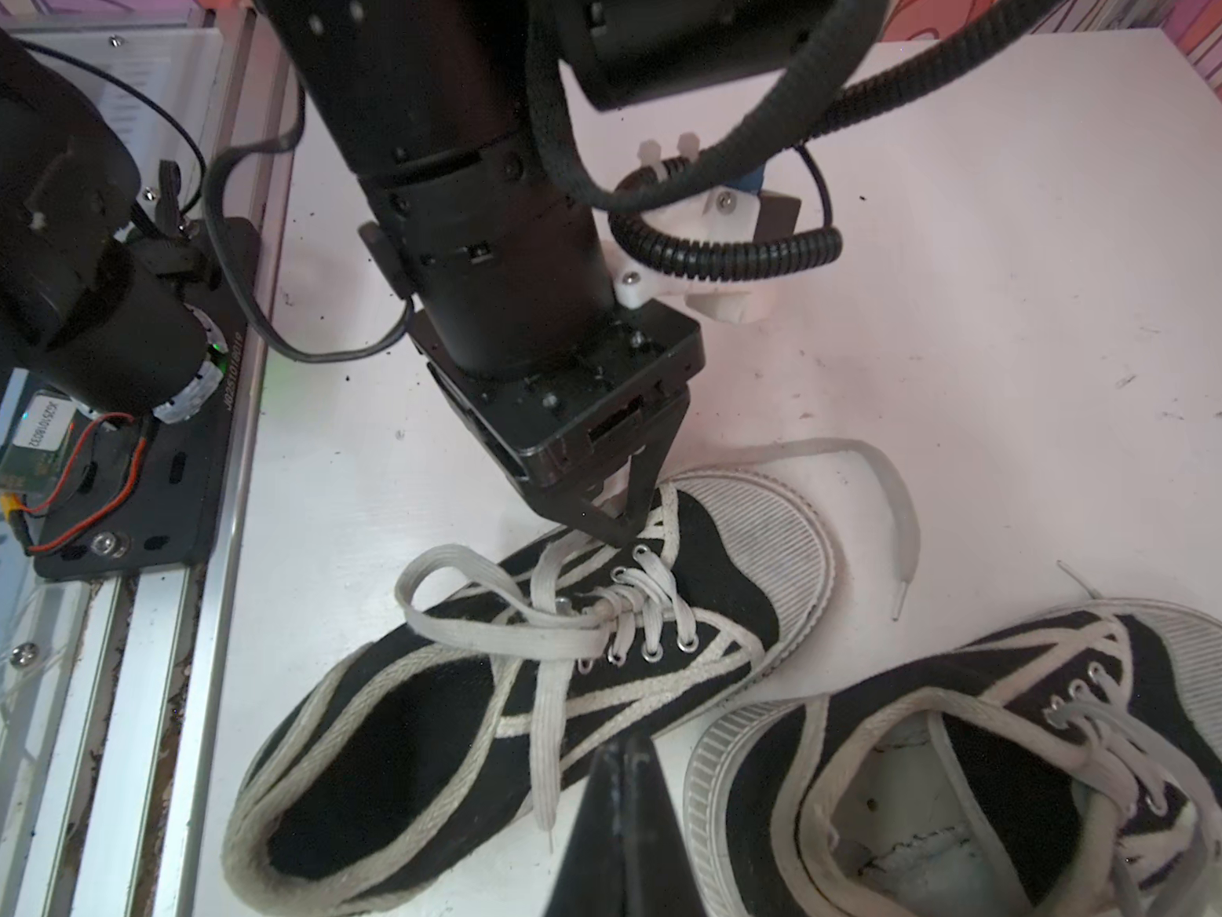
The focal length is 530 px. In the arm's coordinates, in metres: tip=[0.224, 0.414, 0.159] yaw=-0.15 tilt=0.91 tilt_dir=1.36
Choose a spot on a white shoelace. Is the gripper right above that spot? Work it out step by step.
White shoelace: pixel (565, 638)
Spot straight below the gripper: (606, 749)
Error right in the picture ~ -0.018 m
Error up in the picture ~ 0.031 m
Picture right, in the arm's axes = (cos(yaw), sin(yaw)) = (cos(-0.15), sin(-0.15)) = (0.989, -0.149)
Picture up, in the arm's axes = (-sin(yaw), cos(yaw)) = (0.149, 0.989)
Move = error right * picture right + error up * picture up = -0.018 * (0.989, -0.149) + 0.031 * (0.149, 0.989) = (-0.013, 0.033) m
Goal = tip + move = (0.224, 0.414) + (-0.013, 0.033) = (0.211, 0.447) m
Distance to move = sqrt((-0.013)**2 + 0.033**2) = 0.035 m
Lined up (within 0.02 m)? 0.035 >= 0.02, so no
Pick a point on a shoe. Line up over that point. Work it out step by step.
Shoe: pixel (445, 733)
Spot straight below the gripper: (606, 749)
Error right in the picture ~ -0.057 m
Error up in the picture ~ 0.005 m
Picture right, in the arm's axes = (cos(yaw), sin(yaw)) = (cos(-0.15), sin(-0.15)) = (0.989, -0.149)
Picture up, in the arm's axes = (-sin(yaw), cos(yaw)) = (0.149, 0.989)
Move = error right * picture right + error up * picture up = -0.057 * (0.989, -0.149) + 0.005 * (0.149, 0.989) = (-0.056, 0.013) m
Goal = tip + move = (0.224, 0.414) + (-0.056, 0.013) = (0.168, 0.427) m
Distance to move = sqrt((-0.056)**2 + 0.013**2) = 0.057 m
Already lined up (within 0.02 m)? 0.057 >= 0.02, so no
